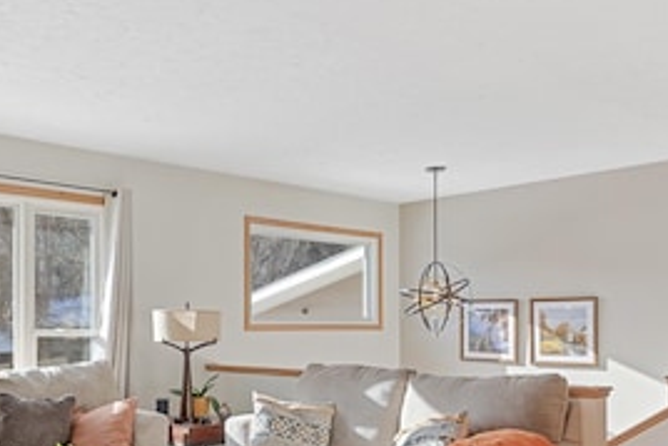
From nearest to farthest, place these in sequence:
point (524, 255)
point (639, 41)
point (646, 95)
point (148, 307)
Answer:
1. point (639, 41)
2. point (646, 95)
3. point (148, 307)
4. point (524, 255)

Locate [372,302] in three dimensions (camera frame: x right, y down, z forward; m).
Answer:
(0.34, 0.77, 7.38)

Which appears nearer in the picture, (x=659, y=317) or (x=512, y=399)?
(x=512, y=399)

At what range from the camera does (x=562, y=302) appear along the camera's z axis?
6.51m

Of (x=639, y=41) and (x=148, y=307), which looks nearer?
(x=639, y=41)

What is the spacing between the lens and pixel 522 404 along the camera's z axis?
3816mm

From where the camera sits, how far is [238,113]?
448 cm

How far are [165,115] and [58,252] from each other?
134 cm

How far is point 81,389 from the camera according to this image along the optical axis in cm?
447

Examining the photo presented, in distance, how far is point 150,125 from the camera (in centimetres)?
467

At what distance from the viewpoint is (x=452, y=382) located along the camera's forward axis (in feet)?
13.6

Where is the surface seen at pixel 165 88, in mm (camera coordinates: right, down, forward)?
(-862, -669, 3972)

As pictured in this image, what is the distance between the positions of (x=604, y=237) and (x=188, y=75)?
3863 millimetres

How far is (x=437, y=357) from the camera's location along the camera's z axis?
7.28 m

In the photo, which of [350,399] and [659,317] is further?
[659,317]

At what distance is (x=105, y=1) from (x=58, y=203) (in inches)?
96.0

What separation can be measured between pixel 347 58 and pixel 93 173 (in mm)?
2346

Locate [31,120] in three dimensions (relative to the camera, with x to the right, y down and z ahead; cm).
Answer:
(-178, -59, 449)

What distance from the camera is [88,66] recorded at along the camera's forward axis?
3590 mm

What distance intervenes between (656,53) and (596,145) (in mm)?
1817

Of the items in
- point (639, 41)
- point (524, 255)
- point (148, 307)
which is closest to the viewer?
point (639, 41)

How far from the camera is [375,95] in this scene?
4251 millimetres

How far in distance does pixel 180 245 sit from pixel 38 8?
292 centimetres
